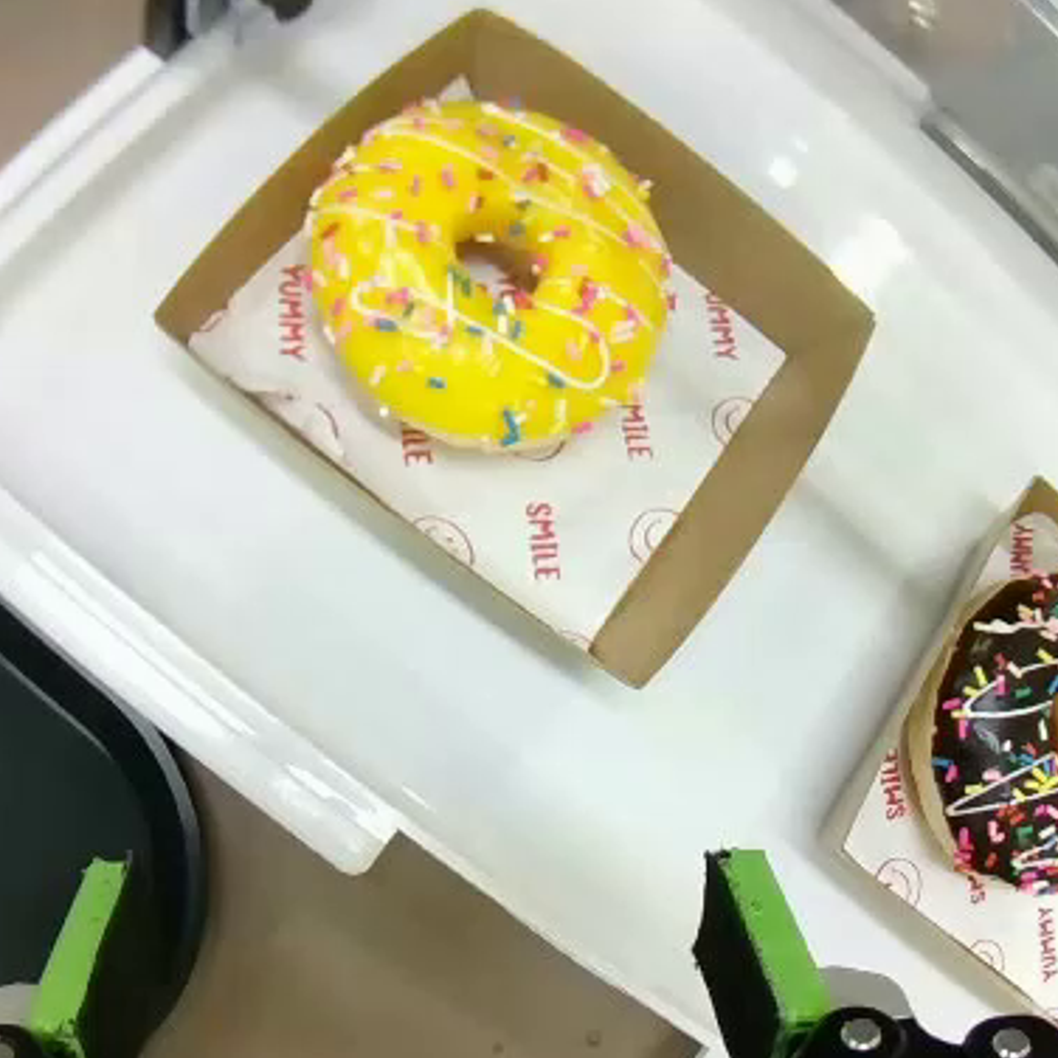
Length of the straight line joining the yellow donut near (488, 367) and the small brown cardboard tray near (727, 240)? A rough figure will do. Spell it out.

Three inches

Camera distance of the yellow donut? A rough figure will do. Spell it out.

Nine inches

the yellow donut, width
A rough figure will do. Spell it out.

Three inches

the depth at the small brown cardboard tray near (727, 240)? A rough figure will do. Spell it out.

Ten inches

